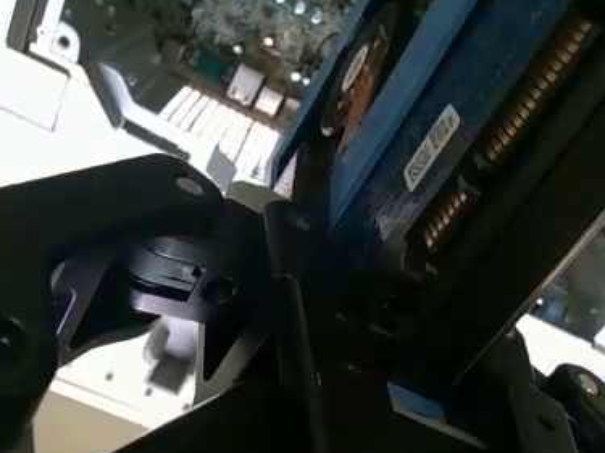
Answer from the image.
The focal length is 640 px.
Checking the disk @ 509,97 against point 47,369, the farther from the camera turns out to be the disk @ 509,97.
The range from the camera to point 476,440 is 9.7 centimetres.
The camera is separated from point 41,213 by 9.0 centimetres.
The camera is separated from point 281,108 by 44.0 centimetres.
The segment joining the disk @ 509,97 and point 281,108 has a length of 35.6 centimetres.
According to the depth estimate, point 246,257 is 11.1 centimetres from the camera.
